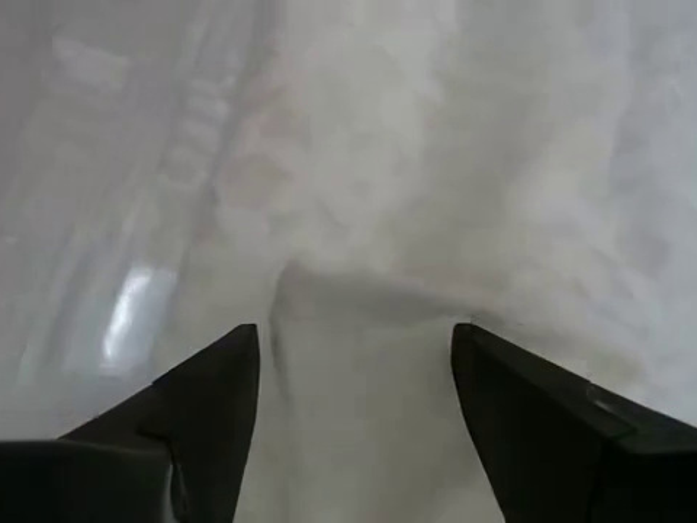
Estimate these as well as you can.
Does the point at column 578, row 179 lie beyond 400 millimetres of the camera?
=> No
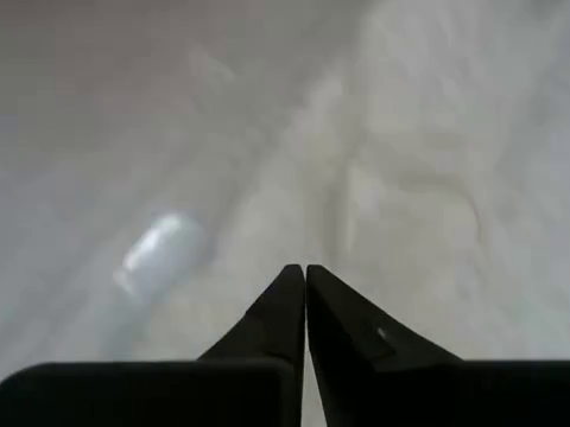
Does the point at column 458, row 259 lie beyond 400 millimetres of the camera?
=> No
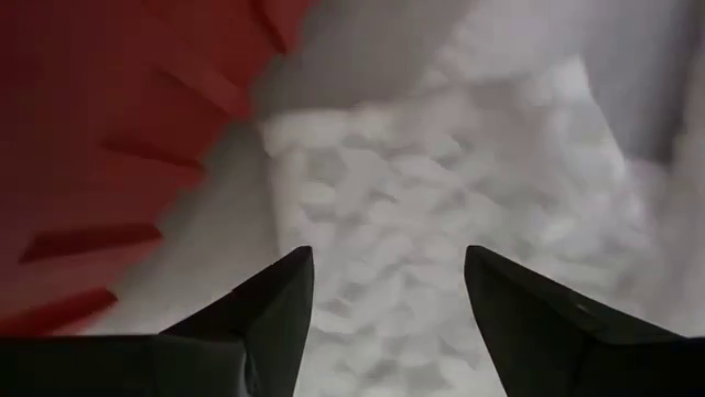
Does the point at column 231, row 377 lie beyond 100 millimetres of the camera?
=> No
